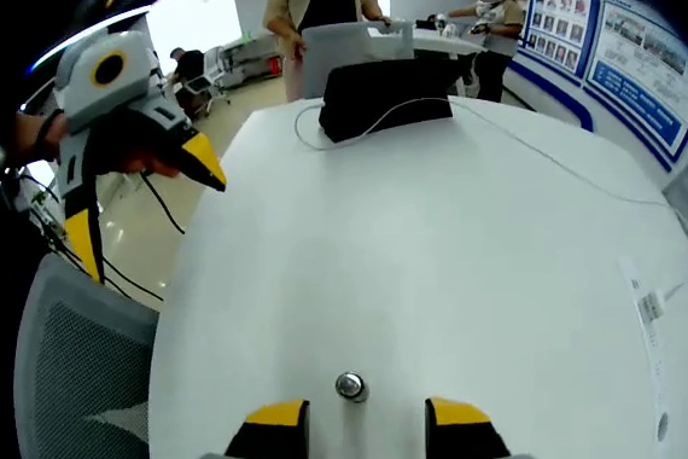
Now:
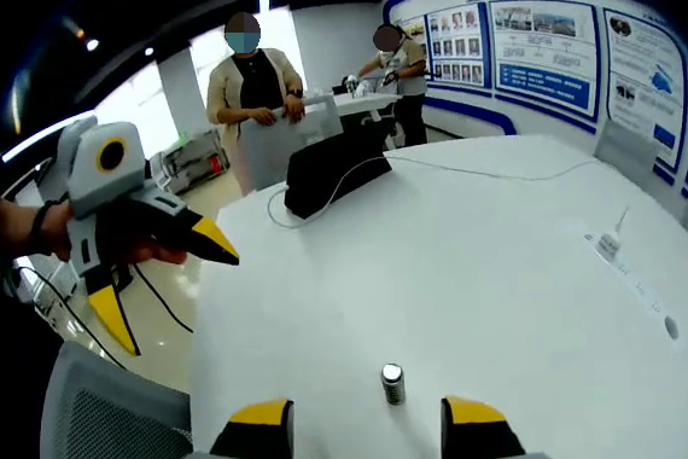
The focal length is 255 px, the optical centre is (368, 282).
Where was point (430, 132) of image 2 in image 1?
[506, 95]
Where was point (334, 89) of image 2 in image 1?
[418, 23]
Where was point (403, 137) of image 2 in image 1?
[478, 89]
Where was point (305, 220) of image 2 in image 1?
[336, 144]
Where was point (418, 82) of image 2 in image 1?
[508, 43]
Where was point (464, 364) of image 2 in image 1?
[447, 380]
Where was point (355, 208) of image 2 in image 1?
[395, 146]
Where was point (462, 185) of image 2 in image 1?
[525, 162]
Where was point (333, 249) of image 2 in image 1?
[353, 186]
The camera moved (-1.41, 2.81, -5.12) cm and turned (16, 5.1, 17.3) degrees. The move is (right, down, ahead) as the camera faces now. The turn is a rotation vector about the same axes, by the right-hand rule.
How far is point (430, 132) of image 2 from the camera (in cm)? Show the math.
In image 1: (506, 95)
Lens distortion: too large to triangulate
Depth by eye ~ 309.6 cm
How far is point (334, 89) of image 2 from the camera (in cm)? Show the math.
In image 1: (418, 23)
Lens distortion: too large to triangulate
Depth by eye ~ 245.7 cm
